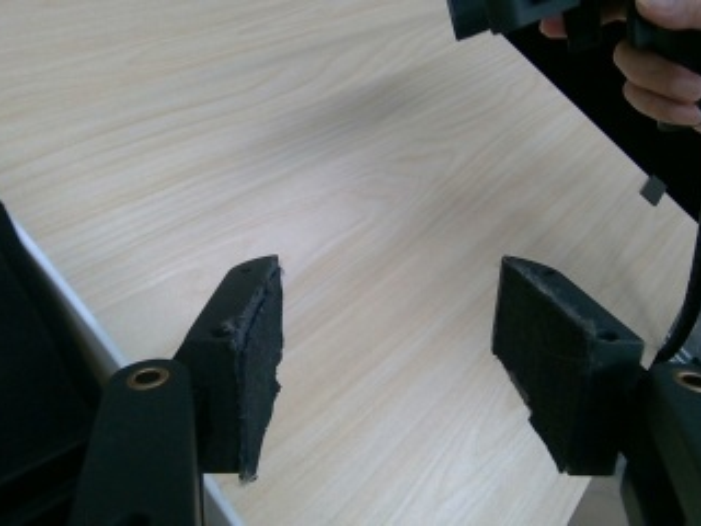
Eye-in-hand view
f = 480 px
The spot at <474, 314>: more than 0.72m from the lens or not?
Nope.

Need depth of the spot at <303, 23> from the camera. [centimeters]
Approximately 42.8cm.

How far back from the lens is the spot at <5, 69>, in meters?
Approximately 0.299m.

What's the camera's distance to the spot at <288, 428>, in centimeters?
Approximately 25.6cm.

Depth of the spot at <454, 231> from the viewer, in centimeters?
Approximately 37.1cm.

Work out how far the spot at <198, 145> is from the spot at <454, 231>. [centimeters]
Approximately 19.9cm.

